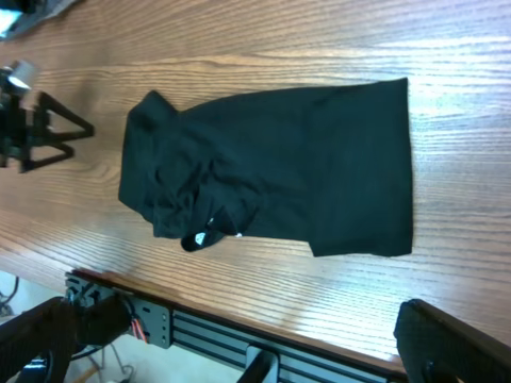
The dark fabric at (277, 164) is roughly 0.182 m across.
